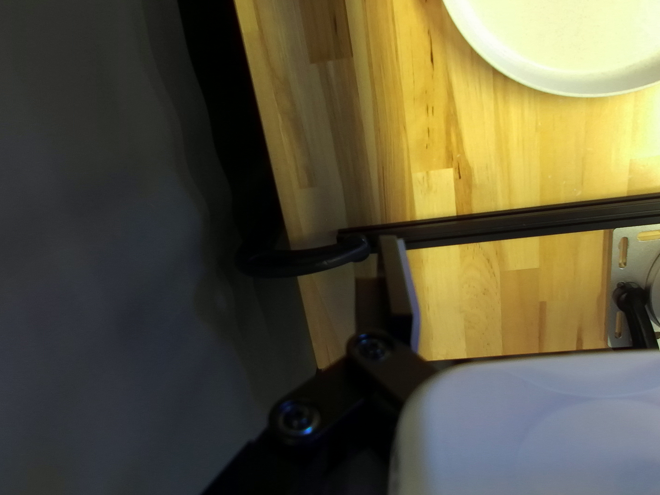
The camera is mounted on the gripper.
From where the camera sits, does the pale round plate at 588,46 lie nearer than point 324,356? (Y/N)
Y
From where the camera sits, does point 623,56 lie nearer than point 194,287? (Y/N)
Y
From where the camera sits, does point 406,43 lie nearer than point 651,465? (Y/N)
N
